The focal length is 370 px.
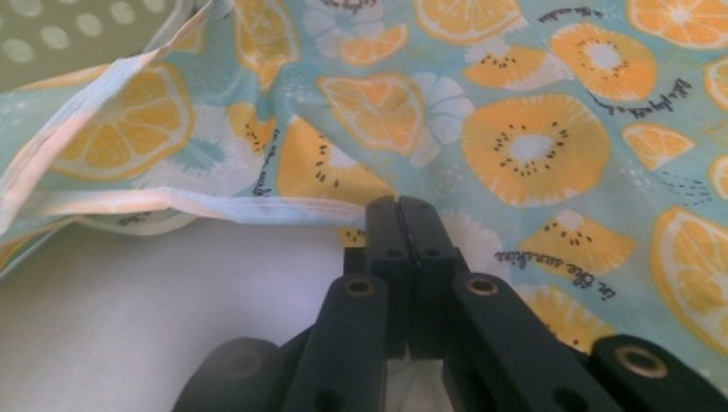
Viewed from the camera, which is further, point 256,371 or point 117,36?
point 117,36

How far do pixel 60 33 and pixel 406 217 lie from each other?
0.476 ft

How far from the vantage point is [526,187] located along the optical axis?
108mm

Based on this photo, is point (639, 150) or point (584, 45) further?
point (584, 45)

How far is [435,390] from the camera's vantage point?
0.267 feet

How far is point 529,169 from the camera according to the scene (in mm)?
112

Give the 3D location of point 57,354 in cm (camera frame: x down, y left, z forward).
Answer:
(4.6, 9.5, 11.5)

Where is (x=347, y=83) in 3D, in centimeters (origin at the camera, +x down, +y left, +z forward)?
(-5.0, 0.6, 15.0)

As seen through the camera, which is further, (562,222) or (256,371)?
(562,222)

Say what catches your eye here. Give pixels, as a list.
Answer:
- hem [260, 205]

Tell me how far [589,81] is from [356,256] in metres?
0.119

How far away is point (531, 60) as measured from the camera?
0.148 meters

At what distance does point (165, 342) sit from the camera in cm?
11.4

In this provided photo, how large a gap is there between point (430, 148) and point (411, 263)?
0.181 ft

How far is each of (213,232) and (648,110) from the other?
0.149 meters

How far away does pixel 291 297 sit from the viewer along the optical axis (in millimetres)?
95

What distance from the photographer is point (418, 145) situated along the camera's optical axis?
0.125m

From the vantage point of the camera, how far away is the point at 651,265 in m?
0.090
